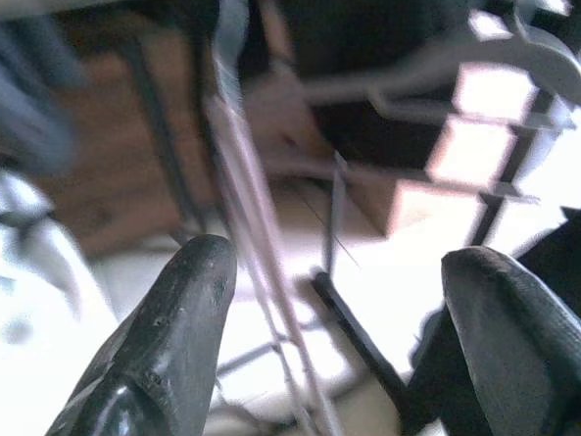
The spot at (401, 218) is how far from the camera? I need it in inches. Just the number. 39.4
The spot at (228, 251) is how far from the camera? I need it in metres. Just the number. 0.099
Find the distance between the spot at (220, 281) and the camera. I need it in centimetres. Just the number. 8.6
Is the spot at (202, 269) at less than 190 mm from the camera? Yes
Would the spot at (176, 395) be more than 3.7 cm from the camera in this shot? Yes
